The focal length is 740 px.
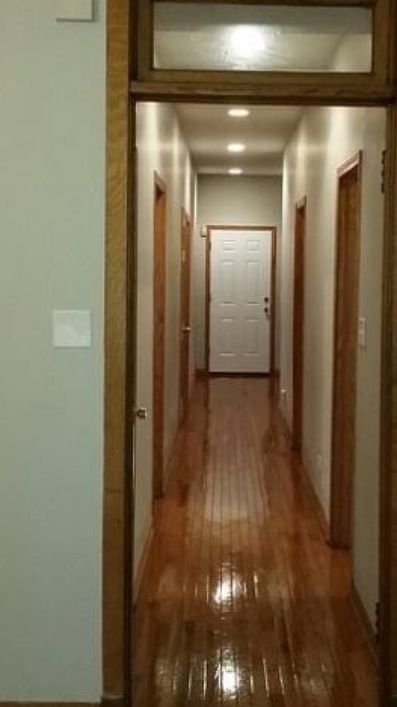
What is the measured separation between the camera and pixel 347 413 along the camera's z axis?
3785 mm

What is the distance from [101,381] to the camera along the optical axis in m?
2.36

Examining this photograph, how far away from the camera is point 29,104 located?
89.6 inches

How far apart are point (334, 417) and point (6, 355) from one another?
2.11 m

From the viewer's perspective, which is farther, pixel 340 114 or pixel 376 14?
pixel 340 114

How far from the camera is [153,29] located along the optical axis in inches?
91.7

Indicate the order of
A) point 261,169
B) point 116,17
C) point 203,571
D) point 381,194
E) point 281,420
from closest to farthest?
point 116,17 < point 381,194 < point 203,571 < point 281,420 < point 261,169

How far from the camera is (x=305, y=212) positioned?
215 inches

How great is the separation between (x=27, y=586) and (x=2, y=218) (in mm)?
1165

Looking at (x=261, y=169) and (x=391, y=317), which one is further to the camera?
(x=261, y=169)

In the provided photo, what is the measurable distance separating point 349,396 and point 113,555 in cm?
178

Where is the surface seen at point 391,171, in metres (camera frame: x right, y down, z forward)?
(0.62, -0.58, 2.30)

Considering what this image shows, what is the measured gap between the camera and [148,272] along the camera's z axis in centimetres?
385

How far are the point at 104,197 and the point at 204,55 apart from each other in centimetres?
64

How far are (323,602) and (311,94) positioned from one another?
2.22 meters

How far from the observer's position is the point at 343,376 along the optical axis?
388 cm

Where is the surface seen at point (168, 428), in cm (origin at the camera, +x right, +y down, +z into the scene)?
(-21, 52, 525)

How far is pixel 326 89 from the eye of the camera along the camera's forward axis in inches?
87.9

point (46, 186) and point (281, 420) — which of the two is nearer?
point (46, 186)

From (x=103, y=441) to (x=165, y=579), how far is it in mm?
1478

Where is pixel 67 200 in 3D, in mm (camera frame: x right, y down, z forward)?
(-407, -478, 2304)

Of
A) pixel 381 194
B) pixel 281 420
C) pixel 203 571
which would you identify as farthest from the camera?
pixel 281 420

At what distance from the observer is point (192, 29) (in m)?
2.46
